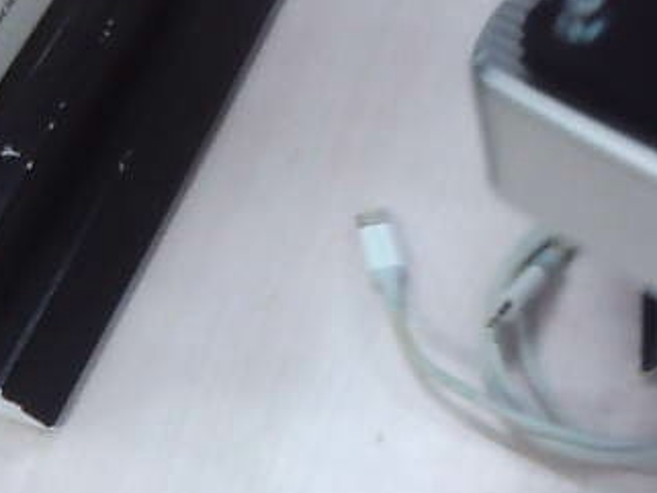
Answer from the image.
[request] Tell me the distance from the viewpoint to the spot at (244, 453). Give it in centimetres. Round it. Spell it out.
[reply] twenty-five centimetres
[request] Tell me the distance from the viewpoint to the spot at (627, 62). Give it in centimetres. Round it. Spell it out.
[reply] twelve centimetres
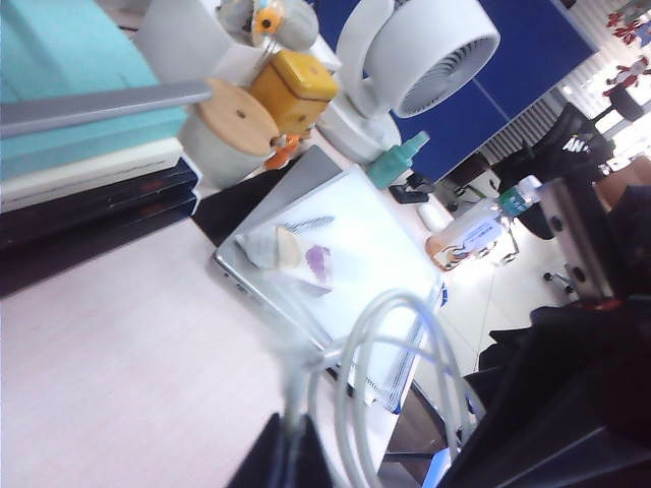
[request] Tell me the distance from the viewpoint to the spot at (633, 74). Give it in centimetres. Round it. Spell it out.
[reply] three hundred ninety-five centimetres
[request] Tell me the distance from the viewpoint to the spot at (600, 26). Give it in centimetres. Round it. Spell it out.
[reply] three hundred ninety-seven centimetres
